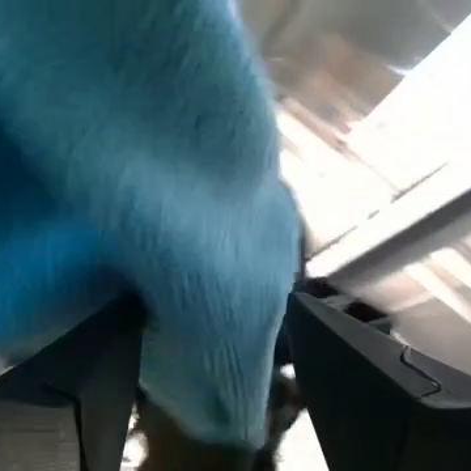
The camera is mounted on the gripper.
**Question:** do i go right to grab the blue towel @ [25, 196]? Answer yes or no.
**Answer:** no

